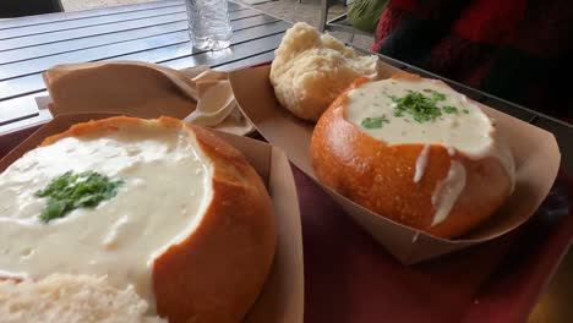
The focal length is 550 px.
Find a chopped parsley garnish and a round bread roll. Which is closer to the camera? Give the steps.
Chopped parsley garnish: pixel (76, 193), depth ≈ 29.9 cm
Round bread roll: pixel (414, 153), depth ≈ 34.0 cm
Depths: 29.9 < 34.0
Closer to the camera: chopped parsley garnish
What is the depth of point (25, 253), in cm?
27.4
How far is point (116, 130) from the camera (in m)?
0.354
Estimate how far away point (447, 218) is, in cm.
33.4
